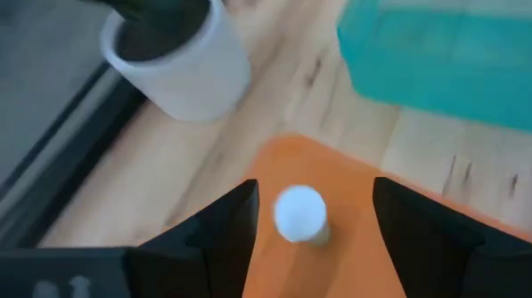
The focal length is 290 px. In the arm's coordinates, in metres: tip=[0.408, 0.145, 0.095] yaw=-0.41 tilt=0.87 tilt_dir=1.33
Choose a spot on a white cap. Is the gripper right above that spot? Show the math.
White cap: at (299, 210)
Going straight down, the gripper lands at: (323, 214)
Offset right in the picture ≈ -0.012 m
Offset up in the picture ≈ 0.002 m
Picture right, in the arm's axes = (cos(yaw), sin(yaw)) = (cos(-0.41), sin(-0.41)) = (0.917, -0.399)
Picture up, in the arm's axes = (-sin(yaw), cos(yaw)) = (0.399, 0.917)
Move = offset right × picture right + offset up × picture up = -0.012 × (0.917, -0.399) + 0.002 × (0.399, 0.917) = (-0.010, 0.007) m
Target = tip + move = (0.408, 0.145) + (-0.010, 0.007) = (0.398, 0.152) m
Distance to move = √((-0.010)² + 0.007²) = 0.012 m
Lined up (within 0.02 m)? 0.012 < 0.02, so yes
